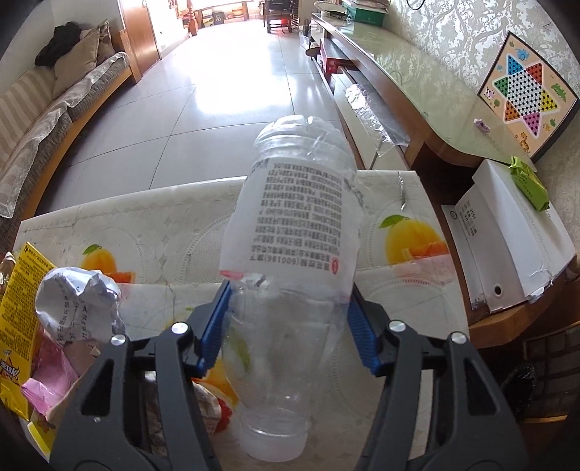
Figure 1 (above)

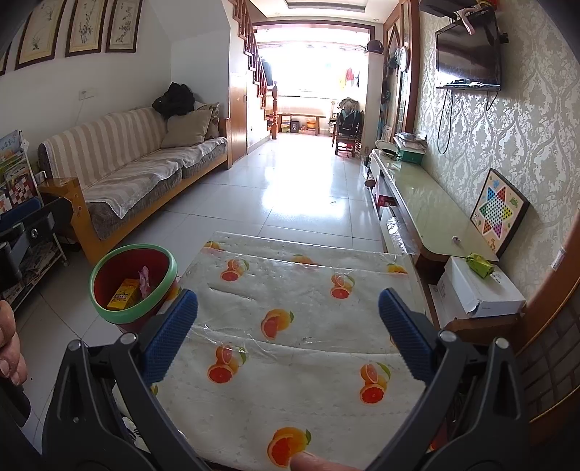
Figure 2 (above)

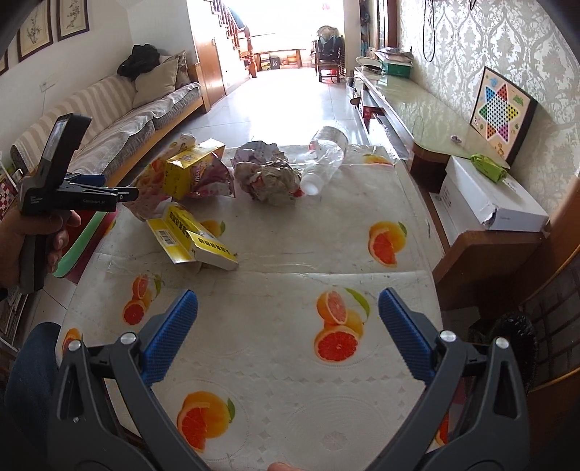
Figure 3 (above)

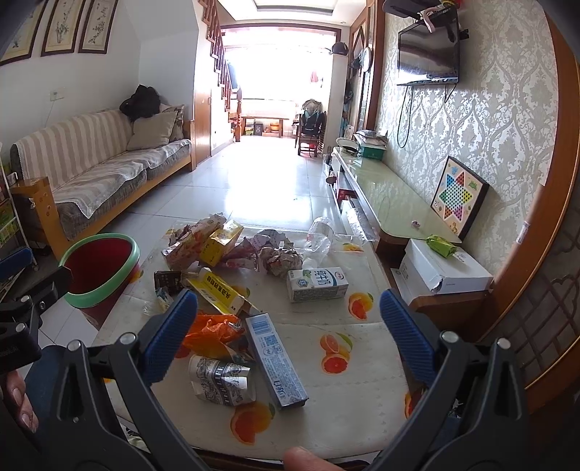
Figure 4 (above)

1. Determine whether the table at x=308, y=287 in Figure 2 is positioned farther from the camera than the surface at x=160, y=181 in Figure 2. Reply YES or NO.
NO
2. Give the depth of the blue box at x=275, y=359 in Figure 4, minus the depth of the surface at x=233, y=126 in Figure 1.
-25.2 inches
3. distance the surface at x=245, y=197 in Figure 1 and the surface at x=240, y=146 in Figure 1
Roughly 31.8 inches
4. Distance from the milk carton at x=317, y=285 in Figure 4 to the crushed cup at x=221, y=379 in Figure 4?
Roughly 9.3 inches
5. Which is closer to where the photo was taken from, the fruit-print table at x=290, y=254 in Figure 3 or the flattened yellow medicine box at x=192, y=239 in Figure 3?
The flattened yellow medicine box
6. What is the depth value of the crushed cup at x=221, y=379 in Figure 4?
Roughly 8.6 inches
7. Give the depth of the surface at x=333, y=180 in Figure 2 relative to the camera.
Roughly 88.8 inches
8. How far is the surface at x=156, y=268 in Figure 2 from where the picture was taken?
Roughly 20.6 inches
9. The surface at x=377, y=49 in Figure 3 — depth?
Roughly 62.6 inches
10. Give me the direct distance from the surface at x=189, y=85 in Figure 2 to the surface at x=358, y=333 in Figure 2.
Roughly 110.6 inches
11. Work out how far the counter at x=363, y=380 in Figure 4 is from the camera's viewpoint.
Roughly 10.4 inches
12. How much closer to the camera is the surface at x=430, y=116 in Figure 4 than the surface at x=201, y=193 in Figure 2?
35.1 inches
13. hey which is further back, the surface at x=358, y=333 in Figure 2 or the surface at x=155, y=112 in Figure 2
The surface at x=155, y=112 in Figure 2
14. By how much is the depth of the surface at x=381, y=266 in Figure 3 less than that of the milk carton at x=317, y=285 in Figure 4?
6.2 inches
